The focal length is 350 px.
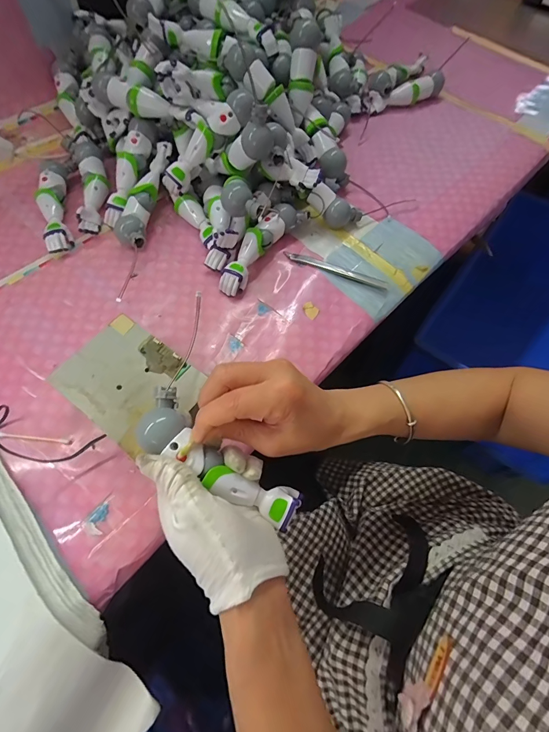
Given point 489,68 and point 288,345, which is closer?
point 288,345

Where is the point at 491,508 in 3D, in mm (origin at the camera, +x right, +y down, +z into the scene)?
(274, 180, 445)

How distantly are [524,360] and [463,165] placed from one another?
2.843ft

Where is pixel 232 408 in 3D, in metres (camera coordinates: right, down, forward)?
(-0.029, 0.029, 0.241)

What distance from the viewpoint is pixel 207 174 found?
479 mm

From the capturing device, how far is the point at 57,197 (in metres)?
0.457

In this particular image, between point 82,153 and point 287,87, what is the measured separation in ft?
0.953

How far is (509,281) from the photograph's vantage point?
3.293 feet

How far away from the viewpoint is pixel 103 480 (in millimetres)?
333

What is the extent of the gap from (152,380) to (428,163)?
521 millimetres

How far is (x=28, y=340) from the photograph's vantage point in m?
0.390

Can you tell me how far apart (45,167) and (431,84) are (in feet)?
1.993

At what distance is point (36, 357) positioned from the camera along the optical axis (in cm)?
38.2

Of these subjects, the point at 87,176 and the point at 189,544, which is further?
the point at 87,176

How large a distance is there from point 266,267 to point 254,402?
0.824 feet

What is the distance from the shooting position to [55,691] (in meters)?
0.275

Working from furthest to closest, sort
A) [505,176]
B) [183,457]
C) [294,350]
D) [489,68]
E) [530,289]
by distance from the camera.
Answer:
[530,289]
[489,68]
[505,176]
[294,350]
[183,457]

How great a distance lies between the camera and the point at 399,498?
47.1 cm

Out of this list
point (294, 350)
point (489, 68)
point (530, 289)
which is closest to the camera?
point (294, 350)

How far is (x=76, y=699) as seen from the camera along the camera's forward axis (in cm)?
28.2

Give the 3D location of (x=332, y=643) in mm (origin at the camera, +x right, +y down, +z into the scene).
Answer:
(56, 269, 343)

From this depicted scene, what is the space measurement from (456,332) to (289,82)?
3.209 ft

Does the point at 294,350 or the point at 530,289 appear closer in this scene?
the point at 294,350
